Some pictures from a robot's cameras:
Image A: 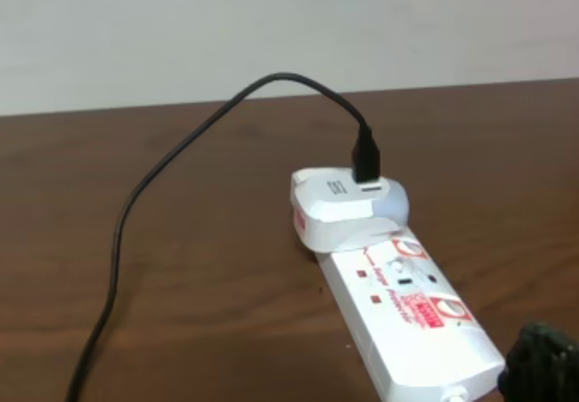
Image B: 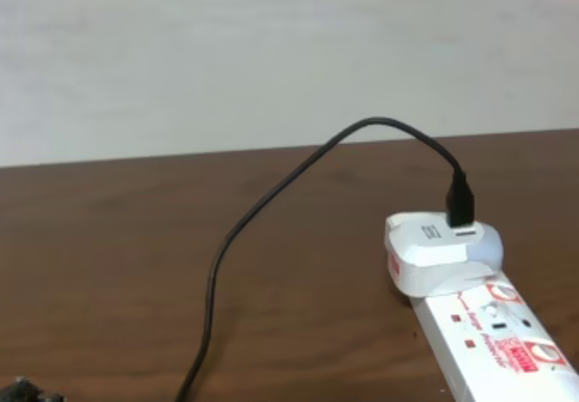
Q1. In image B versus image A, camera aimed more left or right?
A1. Left.

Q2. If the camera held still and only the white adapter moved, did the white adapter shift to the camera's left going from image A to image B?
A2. No.

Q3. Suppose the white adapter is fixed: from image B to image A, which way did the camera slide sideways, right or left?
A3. Right.

